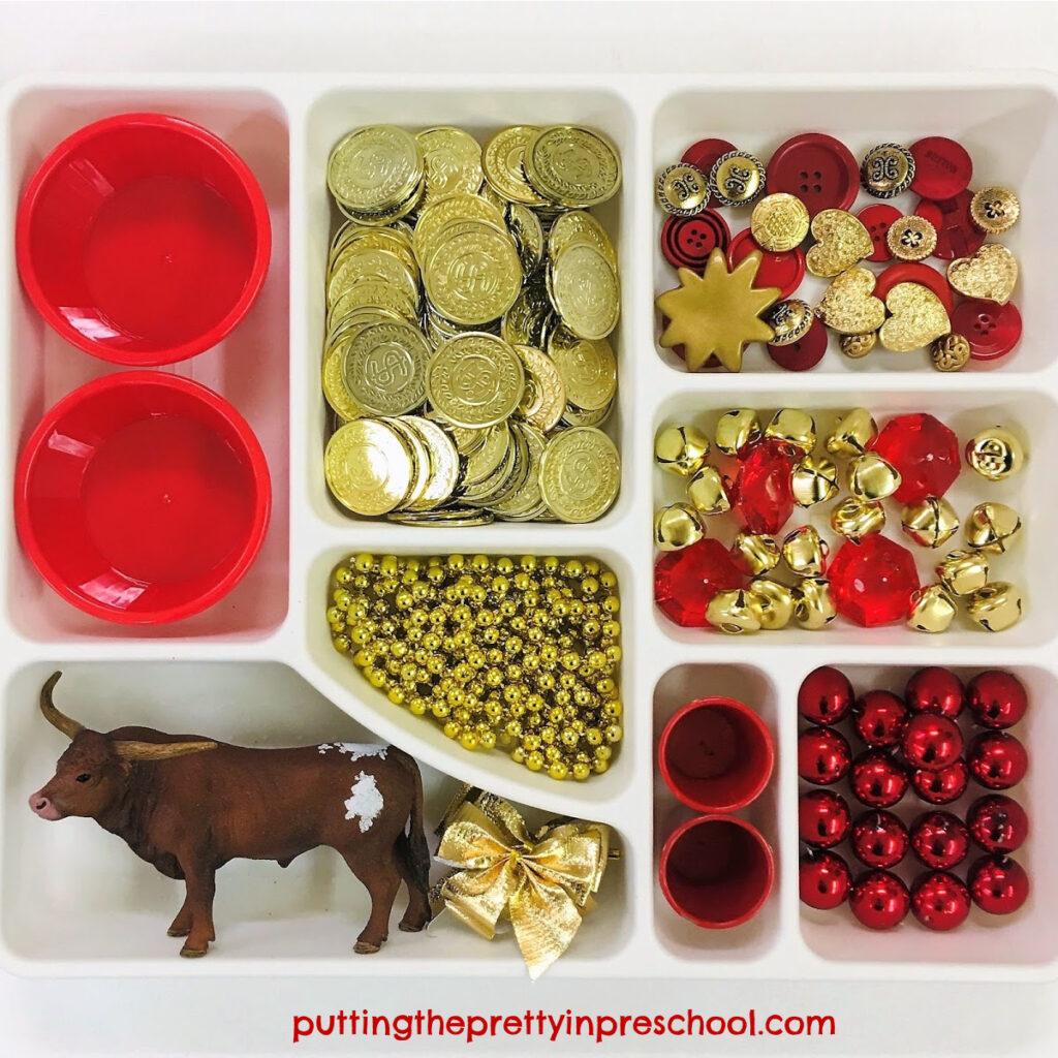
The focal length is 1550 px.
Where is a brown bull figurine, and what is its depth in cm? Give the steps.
Position in the image: (246, 811)
Edges: (52, 777), (427, 846)
Span in the image = √((427 − 52)² + (846 − 777)²) = 381 px
Real span ≈ 13.2 cm
Depth = focal length × real span / span in the image = 1550 × 13.2 / 381 = 53.7 cm
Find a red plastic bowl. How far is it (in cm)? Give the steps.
Position in the image: (142, 498)
Edges: (14, 504), (271, 490)
Span in the image = √((271 − 14)² + (504 − 490)²) = 257 px
Real span ≈ 9.1 cm
Depth = focal length × real span / span in the image = 1550 × 9.1 / 257 = 54.9 cm
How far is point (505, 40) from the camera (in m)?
0.575
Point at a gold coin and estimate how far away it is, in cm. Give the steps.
Position in the image: (475, 380)
Edges: (427, 386), (524, 373)
Span in the image = √((524 − 427)² + (386 − 373)²) = 98 px
Real span ≈ 3.4 cm
Depth = focal length × real span / span in the image = 1550 × 3.4 / 98 = 53.8 cm
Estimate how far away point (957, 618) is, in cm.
55.8
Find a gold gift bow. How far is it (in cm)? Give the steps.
Position in the image: (520, 876)
Edges: (443, 830), (581, 912)
Span in the image = √((581 − 443)² + (912 − 830)²) = 161 px
Real span ≈ 5.6 cm
Depth = focal length × real span / span in the image = 1550 × 5.6 / 161 = 53.9 cm
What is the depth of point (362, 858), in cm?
53.8
